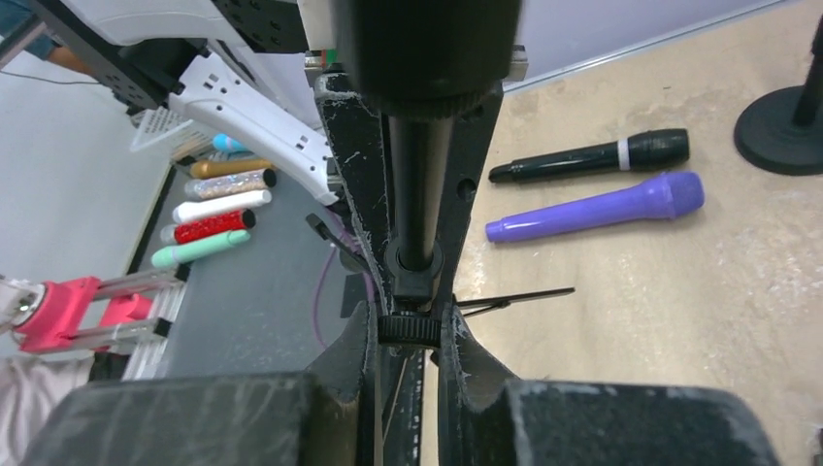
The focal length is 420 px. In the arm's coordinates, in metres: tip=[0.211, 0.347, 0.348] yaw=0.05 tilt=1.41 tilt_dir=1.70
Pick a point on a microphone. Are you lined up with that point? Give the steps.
Microphone: at (667, 196)
Going straight down, the gripper lands at: (565, 439)
Offset right in the picture ≈ 0.147 m
Offset up in the picture ≈ 0.211 m
Picture right, in the arm's axes = (cos(yaw), sin(yaw)) = (cos(0.05), sin(0.05)) = (0.999, 0.050)
Picture up, in the arm's axes = (-sin(yaw), cos(yaw)) = (-0.050, 0.999)
Move = offset right · picture right + offset up · picture up = 0.147 · (0.999, 0.050) + 0.211 · (-0.050, 0.999) = (0.136, 0.218) m
Target = tip + move = (0.211, 0.347) + (0.136, 0.218) = (0.347, 0.565) m
Length of the move = √(0.136² + 0.218²) = 0.257 m
Lined up (within 0.02 m)? 0.257 ≥ 0.02, so no
